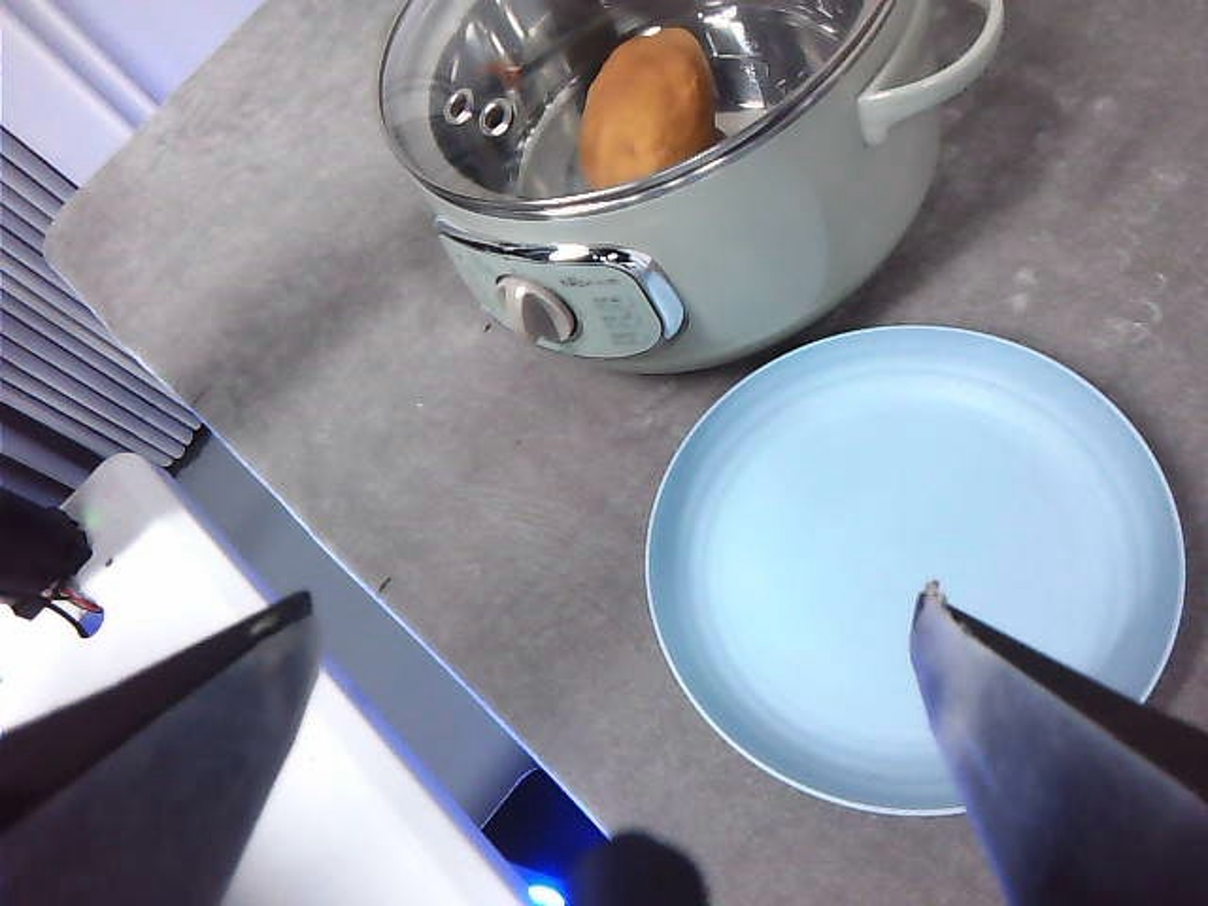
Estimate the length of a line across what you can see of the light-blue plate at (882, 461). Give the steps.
Physical size ≈ 19.9 cm
Edge pixels: (687, 694), (1130, 424)
Apparent size = sqrt((1130 - 687)^2 + (694 - 424)^2) = 519 px
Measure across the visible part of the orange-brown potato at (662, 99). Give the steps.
Physical size ≈ 6.2 cm
Edge pixels: (582, 124), (712, 84)
Apparent size = sqrt((712 - 582)^2 + (124 - 84)^2) = 136 px
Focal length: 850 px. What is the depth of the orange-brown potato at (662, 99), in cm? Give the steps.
Distance = focal length * physical size / apparent size = 850 * 6.2 / 136 = 38.8 cm
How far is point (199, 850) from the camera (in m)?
0.099
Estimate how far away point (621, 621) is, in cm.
38.5
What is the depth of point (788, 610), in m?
0.357
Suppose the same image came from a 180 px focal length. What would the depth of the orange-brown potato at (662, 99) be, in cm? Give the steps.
Distance = focal length * physical size / apparent size = 180 * 6.2 / 136 = 8.2 cm
